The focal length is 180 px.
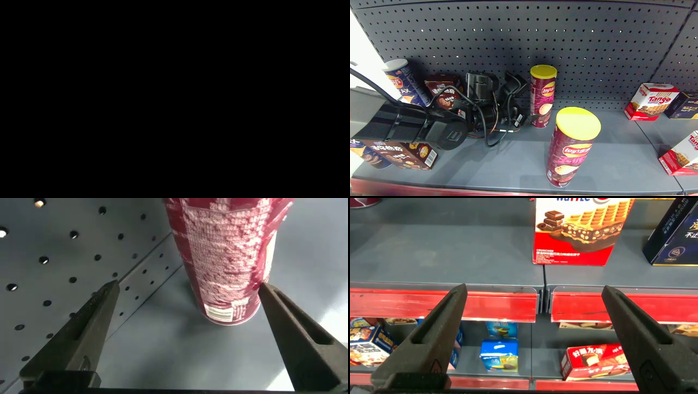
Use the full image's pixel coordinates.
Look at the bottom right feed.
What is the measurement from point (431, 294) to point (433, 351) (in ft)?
0.536

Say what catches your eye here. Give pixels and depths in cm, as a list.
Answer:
- red box [597, 360]: 45.6 cm
- blue packet [499, 353]: 44.9 cm

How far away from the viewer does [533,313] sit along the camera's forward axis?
0.741 feet

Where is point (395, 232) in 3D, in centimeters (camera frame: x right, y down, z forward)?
(-21.8, -11.0, 30.1)

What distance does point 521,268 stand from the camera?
9.42 inches

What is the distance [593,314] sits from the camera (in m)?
0.224

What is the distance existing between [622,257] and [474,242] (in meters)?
0.222

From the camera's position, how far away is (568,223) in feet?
0.642

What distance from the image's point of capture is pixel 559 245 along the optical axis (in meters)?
0.217

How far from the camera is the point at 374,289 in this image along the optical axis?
0.220m

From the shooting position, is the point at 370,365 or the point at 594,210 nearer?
the point at 594,210

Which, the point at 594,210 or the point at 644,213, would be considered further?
the point at 644,213

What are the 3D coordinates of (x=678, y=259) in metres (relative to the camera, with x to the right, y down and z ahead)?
(0.205, -0.048, 0.231)

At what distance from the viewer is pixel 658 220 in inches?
12.36

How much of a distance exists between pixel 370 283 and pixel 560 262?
0.247 m

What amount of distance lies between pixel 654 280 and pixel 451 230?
1.028 feet

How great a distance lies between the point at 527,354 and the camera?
57.9cm

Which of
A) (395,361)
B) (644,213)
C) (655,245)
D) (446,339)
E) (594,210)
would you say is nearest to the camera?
(395,361)
